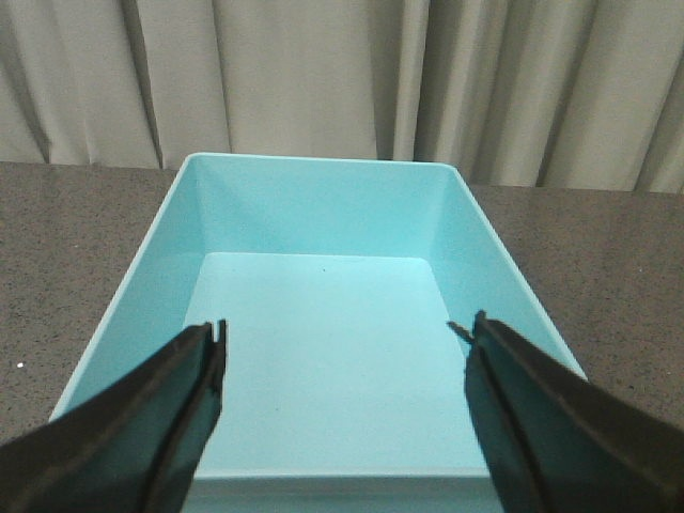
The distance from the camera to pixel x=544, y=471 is 81 mm.
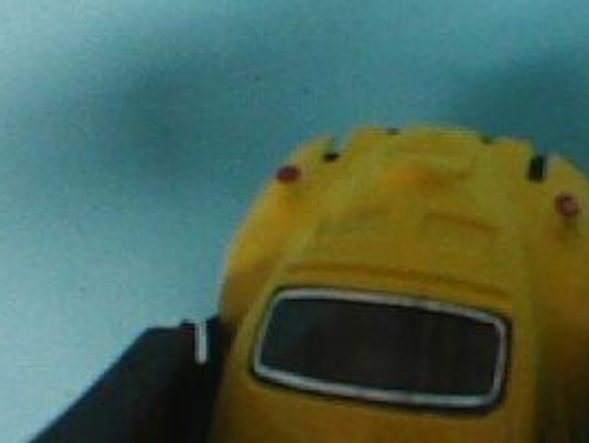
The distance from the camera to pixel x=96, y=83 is 177 mm.
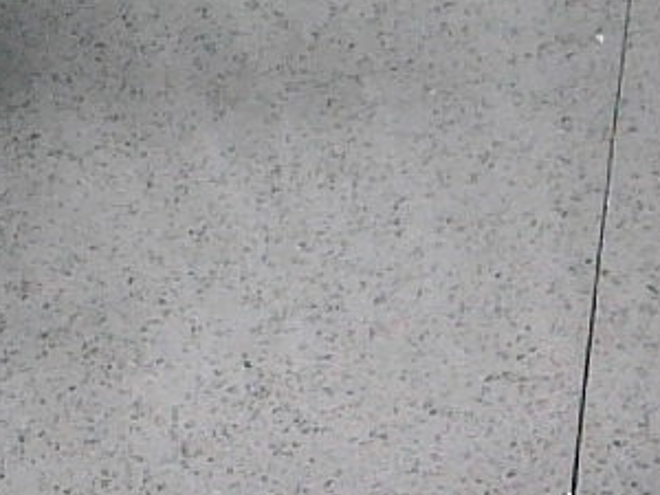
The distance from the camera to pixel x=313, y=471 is 362 mm.
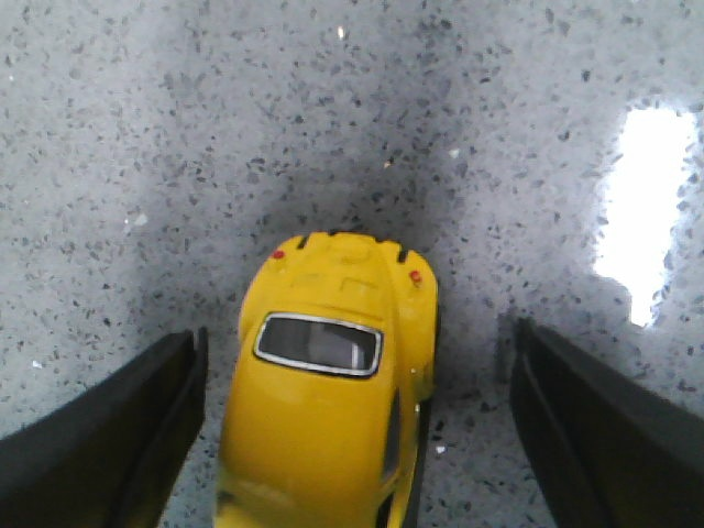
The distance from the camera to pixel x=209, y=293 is 149 mm.
